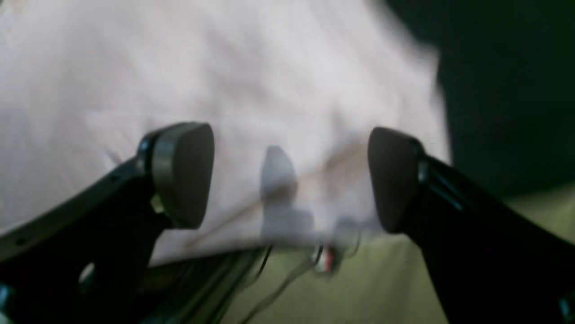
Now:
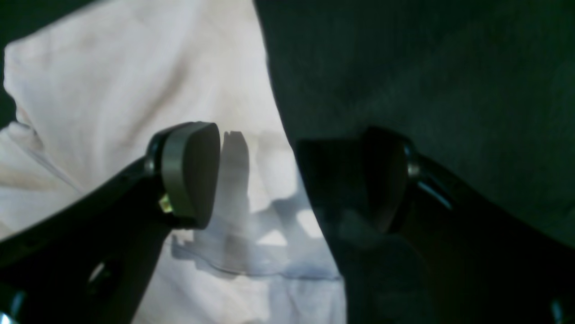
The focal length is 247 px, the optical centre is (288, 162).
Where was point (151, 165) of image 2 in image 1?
on the gripper
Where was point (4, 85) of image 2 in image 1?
out of view
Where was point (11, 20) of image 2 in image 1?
out of view
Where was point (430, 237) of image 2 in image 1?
on the gripper
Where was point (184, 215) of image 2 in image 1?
on the gripper
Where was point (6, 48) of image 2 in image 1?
out of view
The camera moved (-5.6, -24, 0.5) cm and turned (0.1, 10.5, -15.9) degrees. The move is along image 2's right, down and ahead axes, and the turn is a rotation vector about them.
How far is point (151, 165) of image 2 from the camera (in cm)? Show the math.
In image 1: it moves with the camera, so can't triangulate
Estimated depth ≈ 7.0 cm
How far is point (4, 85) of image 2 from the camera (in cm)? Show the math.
In image 1: out of view, so can't triangulate
Estimated depth ≈ 15.9 cm
